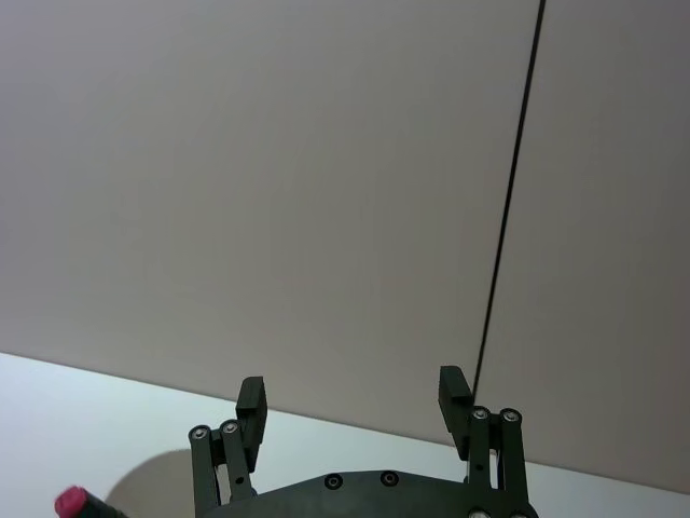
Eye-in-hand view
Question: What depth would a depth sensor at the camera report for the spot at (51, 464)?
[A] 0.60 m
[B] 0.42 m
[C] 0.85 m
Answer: [B]

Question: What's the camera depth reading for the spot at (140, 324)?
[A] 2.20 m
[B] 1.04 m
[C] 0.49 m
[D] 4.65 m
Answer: [C]

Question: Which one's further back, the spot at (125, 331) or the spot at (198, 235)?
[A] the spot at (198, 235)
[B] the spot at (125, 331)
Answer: [B]

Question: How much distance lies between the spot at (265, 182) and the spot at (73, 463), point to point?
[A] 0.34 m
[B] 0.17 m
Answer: [A]

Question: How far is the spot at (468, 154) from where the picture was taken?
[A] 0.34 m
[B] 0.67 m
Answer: [A]

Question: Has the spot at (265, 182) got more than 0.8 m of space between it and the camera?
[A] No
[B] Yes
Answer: [A]

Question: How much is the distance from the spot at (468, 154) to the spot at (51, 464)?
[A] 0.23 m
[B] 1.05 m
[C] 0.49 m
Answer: [C]

